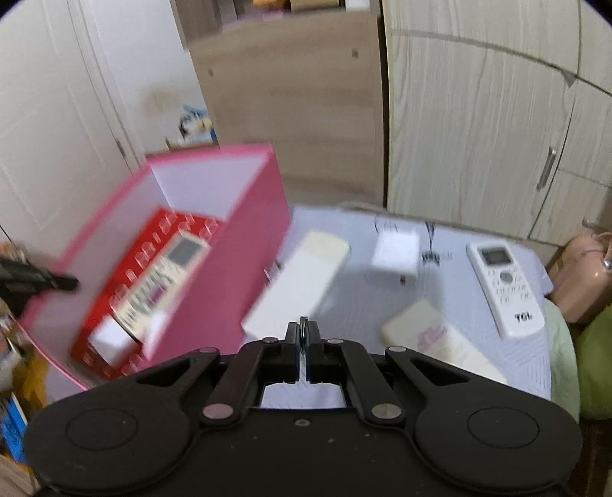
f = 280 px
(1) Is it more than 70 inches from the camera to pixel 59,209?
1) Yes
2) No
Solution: 2
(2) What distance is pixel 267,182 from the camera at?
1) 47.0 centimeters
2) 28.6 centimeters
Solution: 2
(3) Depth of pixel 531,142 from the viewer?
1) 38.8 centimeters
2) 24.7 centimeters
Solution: 1
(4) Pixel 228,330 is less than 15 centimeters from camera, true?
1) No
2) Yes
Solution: 1
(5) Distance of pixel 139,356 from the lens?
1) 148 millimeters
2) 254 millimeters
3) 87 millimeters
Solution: 2
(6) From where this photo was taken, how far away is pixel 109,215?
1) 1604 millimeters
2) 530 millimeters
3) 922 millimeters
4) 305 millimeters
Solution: 4
